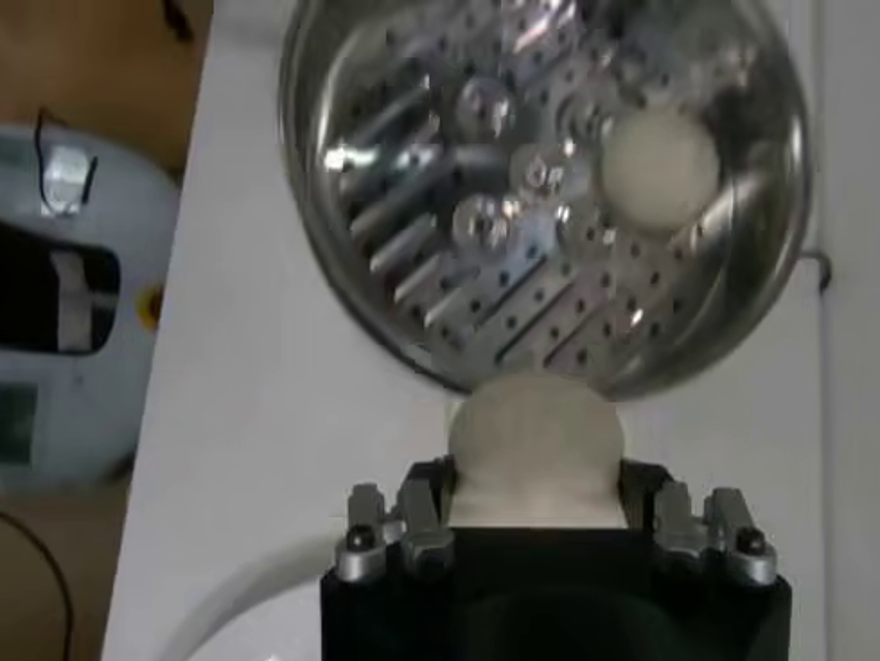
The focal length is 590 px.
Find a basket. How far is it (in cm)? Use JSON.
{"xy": [467, 182], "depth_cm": 36.4}
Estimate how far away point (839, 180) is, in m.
0.586
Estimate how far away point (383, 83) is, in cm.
36.2
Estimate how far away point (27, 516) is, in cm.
104.7
